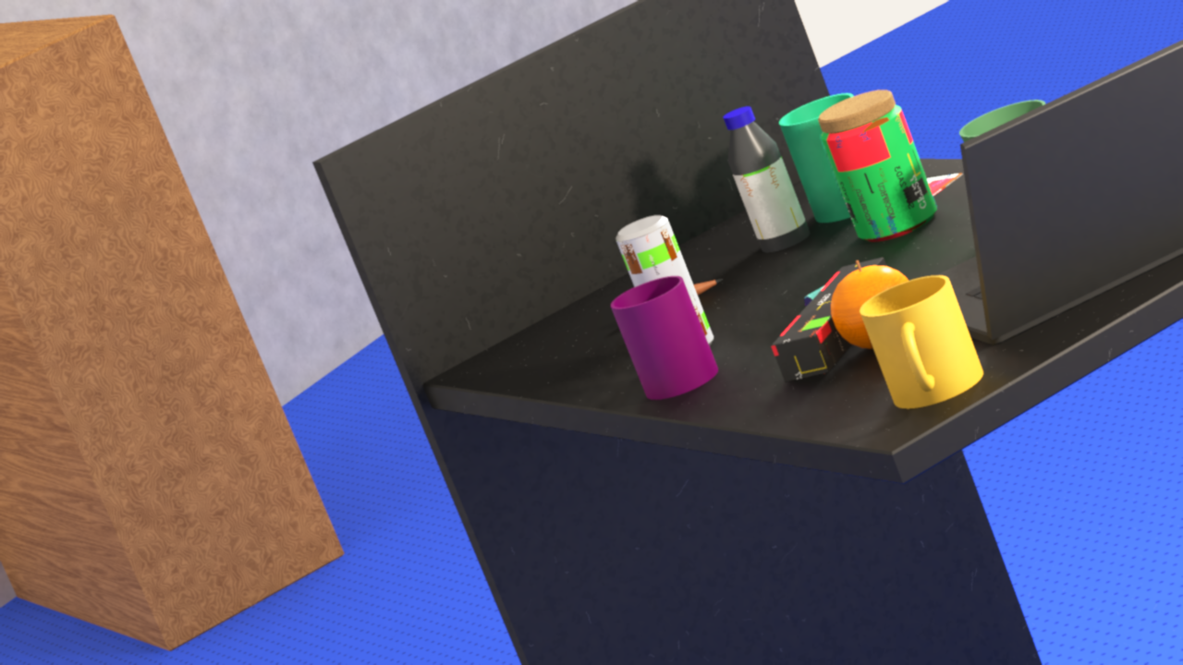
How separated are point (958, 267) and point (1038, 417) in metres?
2.301

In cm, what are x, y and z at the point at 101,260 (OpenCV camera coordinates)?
(-84.2, -12.3, 593.1)

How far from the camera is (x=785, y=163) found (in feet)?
12.468

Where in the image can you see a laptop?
(1073, 199)

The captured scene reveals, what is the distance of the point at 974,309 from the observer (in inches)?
121.05

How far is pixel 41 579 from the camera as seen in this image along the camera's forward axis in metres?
6.515

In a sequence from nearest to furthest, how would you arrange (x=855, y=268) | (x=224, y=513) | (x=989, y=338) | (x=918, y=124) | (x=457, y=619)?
(x=989, y=338) → (x=855, y=268) → (x=457, y=619) → (x=224, y=513) → (x=918, y=124)

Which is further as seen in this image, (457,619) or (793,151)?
(457,619)

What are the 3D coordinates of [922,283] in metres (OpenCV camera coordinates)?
(0.284, -0.042, 2.955)

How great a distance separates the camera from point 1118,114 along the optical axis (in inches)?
114.57

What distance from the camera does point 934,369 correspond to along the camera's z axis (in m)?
2.900

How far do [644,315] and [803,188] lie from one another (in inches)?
24.47

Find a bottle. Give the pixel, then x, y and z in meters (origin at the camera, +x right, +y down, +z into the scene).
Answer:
(763, 184), at (0.177, -0.152, 3.545)

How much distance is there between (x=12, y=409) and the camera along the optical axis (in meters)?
6.159

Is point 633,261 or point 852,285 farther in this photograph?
point 633,261

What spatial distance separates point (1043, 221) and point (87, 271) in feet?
10.602

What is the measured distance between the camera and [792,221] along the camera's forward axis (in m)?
3.560

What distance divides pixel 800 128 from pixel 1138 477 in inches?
65.71

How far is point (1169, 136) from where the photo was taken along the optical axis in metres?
2.952
